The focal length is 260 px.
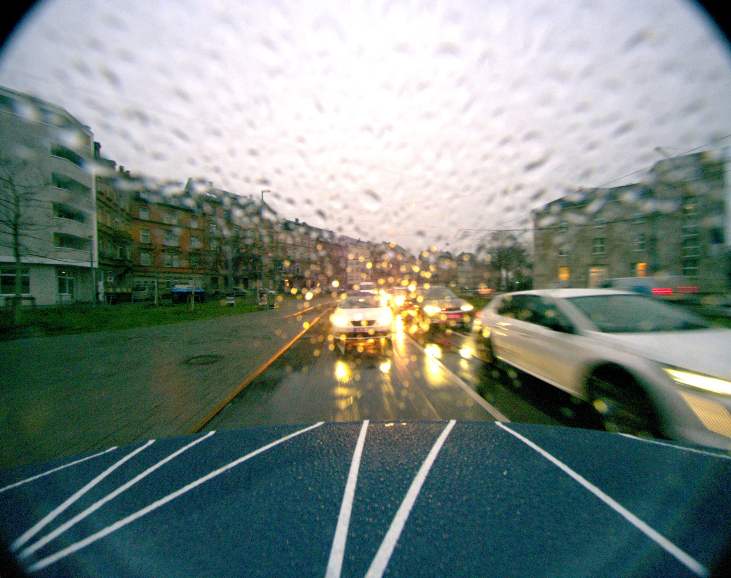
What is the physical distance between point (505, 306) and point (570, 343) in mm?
1686

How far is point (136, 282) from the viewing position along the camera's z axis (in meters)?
40.4

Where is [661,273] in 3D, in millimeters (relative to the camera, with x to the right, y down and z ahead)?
(34437, -2155, 30019)

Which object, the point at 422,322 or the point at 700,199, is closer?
the point at 422,322

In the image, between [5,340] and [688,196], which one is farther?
[688,196]

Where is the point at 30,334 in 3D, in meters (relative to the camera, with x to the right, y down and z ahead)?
(-10.85, 1.37, 8.27)

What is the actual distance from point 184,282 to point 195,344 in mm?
46863

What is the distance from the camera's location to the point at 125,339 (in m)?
7.74

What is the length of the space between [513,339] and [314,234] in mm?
71160

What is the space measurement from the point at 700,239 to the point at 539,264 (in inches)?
587

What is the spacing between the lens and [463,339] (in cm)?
817

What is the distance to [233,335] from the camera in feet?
29.1

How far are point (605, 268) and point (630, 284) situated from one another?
2350cm

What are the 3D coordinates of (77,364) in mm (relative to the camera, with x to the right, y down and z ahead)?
(-6030, 1518, 5357)

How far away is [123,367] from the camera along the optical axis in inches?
207

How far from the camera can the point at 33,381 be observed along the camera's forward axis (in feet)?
14.4

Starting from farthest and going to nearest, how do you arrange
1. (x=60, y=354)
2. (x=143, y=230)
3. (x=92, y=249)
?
(x=143, y=230) → (x=92, y=249) → (x=60, y=354)

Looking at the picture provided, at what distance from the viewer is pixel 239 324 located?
453 inches

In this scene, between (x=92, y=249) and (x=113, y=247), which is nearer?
(x=92, y=249)

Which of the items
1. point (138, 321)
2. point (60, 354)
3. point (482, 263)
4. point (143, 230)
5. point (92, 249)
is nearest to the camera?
point (60, 354)

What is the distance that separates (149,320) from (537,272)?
4457 cm

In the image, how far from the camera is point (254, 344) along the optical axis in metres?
7.61

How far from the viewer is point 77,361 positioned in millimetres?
5607
